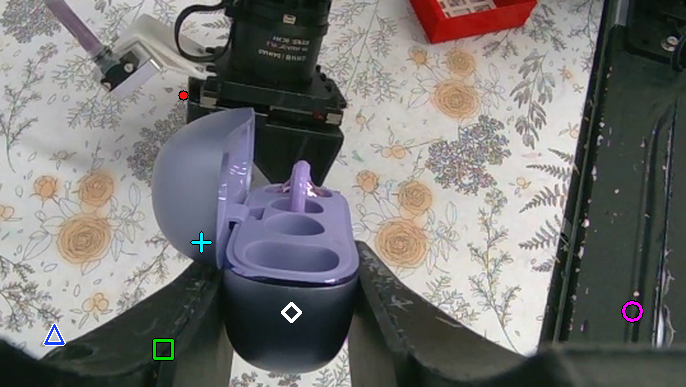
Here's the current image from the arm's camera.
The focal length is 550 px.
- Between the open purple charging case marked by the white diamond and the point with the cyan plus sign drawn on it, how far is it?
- 2.3 cm
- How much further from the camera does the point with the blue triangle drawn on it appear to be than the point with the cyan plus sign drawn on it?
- 25.4 cm
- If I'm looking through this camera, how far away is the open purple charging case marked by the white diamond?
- 10.2 cm
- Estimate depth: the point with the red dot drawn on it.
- 45.7 cm
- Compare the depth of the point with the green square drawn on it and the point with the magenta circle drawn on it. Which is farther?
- the point with the magenta circle drawn on it
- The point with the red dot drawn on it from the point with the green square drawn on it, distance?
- 41.2 cm
